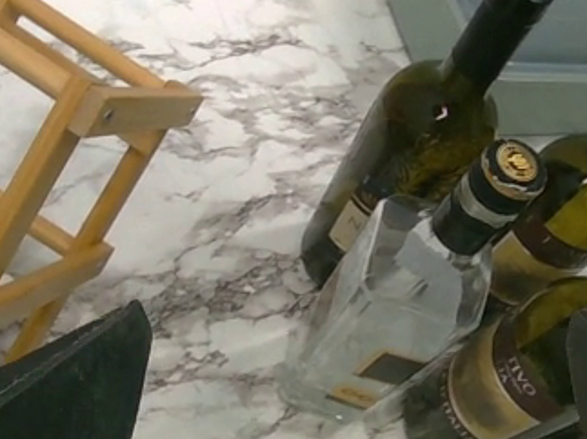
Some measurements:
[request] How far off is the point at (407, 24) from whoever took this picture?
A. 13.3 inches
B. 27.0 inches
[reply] B. 27.0 inches
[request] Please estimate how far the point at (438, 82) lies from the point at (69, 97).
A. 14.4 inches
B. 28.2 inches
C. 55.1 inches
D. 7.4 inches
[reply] D. 7.4 inches
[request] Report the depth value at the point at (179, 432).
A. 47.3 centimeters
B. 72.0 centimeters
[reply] A. 47.3 centimeters
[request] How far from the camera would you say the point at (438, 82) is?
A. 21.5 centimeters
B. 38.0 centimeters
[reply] B. 38.0 centimeters
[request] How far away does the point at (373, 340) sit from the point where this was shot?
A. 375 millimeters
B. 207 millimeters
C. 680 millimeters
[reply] A. 375 millimeters
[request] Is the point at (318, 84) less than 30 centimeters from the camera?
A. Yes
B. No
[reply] B. No
